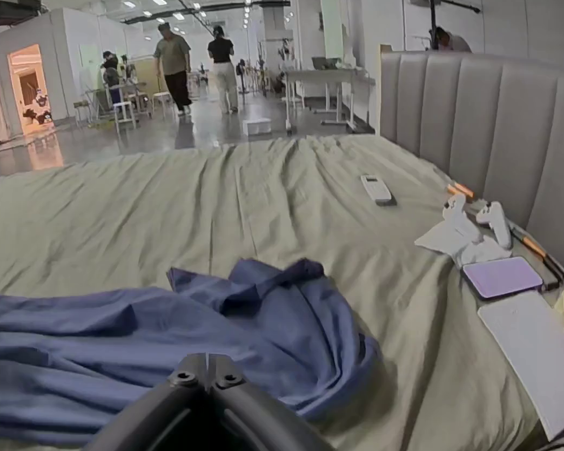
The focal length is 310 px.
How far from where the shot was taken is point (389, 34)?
253.5 centimetres

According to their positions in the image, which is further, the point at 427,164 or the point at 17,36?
the point at 17,36

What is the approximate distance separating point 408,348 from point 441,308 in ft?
0.323

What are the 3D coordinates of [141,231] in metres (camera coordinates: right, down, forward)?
(-0.276, 0.013, 0.562)

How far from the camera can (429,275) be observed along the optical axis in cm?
45.3

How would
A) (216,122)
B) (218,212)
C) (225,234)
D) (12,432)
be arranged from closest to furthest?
1. (12,432)
2. (225,234)
3. (218,212)
4. (216,122)

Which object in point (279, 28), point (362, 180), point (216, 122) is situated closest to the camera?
point (362, 180)

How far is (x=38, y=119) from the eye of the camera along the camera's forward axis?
5.490 meters

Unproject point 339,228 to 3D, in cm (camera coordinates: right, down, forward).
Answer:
(11.0, 0.5, 58.1)

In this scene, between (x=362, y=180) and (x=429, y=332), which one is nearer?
(x=429, y=332)

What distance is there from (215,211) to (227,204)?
0.038 meters

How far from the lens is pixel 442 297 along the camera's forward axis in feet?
1.352

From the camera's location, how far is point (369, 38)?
3.082 metres

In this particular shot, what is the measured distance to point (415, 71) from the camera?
880 mm

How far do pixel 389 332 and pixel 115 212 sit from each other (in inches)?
24.10

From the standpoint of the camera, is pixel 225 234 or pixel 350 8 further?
pixel 350 8

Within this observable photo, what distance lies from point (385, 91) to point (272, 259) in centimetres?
93.1

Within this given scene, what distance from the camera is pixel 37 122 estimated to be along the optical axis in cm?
553.1

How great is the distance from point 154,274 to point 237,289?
0.572ft

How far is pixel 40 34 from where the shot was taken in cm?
468.1

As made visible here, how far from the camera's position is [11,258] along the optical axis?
451 millimetres

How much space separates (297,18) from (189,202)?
19.654 ft

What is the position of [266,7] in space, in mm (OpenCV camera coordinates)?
(-101, -5339, 6380)
